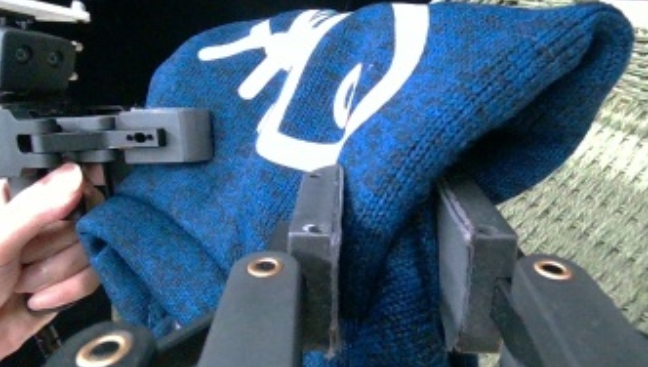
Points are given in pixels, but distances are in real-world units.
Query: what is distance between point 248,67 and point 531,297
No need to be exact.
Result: The vector from point 248,67 to point 531,297 has a length of 156 mm.
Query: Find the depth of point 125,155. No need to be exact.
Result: The camera sees point 125,155 at a depth of 202 mm.
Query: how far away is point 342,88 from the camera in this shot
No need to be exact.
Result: The depth of point 342,88 is 126 mm.
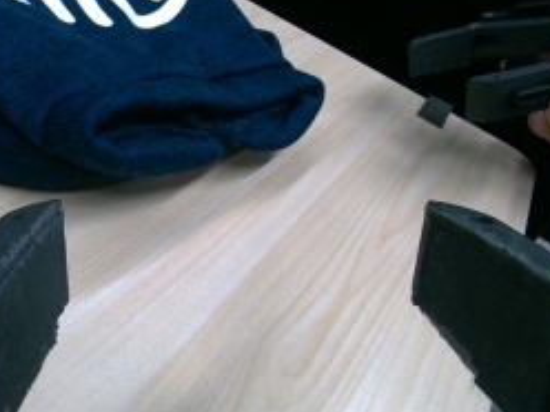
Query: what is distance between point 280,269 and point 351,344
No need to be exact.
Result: The vector from point 280,269 to point 351,344 has a length of 42 mm.
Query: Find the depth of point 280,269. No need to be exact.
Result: The camera sees point 280,269 at a depth of 213 mm.
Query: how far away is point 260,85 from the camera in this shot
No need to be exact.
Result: The depth of point 260,85 is 253 mm.
